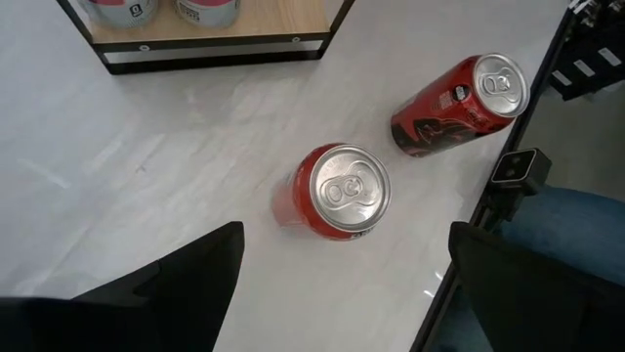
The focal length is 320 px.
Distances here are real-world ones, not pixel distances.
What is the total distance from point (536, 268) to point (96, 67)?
1.106 feet

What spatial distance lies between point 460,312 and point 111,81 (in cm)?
41.6

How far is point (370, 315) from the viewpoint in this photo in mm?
312

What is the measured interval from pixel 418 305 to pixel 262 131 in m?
0.24

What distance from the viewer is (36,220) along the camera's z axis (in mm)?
246

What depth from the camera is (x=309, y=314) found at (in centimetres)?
29.5

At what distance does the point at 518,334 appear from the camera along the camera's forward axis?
75 mm

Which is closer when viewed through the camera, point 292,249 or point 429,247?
point 292,249

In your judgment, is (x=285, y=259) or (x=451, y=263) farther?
(x=451, y=263)

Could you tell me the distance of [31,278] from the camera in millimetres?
240

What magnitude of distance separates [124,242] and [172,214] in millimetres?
43

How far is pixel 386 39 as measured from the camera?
1.200ft

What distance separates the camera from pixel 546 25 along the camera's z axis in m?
0.45

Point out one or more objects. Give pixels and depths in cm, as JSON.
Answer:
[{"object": "upright red can", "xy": [342, 191], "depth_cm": 18.9}]

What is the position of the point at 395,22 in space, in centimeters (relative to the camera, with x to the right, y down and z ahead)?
(9.5, -18.6, 37.3)

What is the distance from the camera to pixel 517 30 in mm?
430

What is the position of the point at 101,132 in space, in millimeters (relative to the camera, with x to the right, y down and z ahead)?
(-183, -40, 268)

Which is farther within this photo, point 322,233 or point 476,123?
point 476,123
